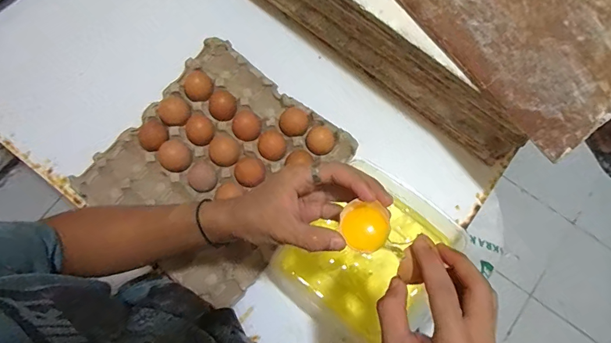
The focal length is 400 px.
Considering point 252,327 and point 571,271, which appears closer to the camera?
point 252,327

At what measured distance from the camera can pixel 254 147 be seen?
1.934 ft

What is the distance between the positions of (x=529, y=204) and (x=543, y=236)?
120mm

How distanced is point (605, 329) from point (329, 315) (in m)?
1.230

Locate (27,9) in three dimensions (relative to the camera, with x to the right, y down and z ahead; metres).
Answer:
(-0.506, -0.296, 0.724)

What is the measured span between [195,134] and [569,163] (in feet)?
4.304

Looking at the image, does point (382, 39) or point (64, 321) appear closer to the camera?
point (64, 321)

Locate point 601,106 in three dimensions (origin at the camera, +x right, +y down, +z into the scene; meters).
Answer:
(0.344, -0.076, 0.462)

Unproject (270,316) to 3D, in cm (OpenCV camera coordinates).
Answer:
(-5.0, 20.8, 57.0)

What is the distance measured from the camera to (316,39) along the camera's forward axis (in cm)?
66.8

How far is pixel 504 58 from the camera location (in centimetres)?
47.6

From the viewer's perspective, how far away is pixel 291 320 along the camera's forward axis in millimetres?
569

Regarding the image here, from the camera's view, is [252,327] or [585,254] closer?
[252,327]

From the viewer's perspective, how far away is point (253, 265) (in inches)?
22.10

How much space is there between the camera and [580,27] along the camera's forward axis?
0.486m

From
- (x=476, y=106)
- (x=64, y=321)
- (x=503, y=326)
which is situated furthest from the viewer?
(x=503, y=326)

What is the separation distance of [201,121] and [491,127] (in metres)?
0.417

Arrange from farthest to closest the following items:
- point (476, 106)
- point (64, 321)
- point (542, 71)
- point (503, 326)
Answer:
point (503, 326) → point (476, 106) → point (542, 71) → point (64, 321)

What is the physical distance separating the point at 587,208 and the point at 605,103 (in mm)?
1120

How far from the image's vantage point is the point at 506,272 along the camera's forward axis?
133.4 cm

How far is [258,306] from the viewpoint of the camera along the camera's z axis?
57.1 cm

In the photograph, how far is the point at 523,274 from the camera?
4.368 ft

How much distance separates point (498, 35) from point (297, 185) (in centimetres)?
33.9
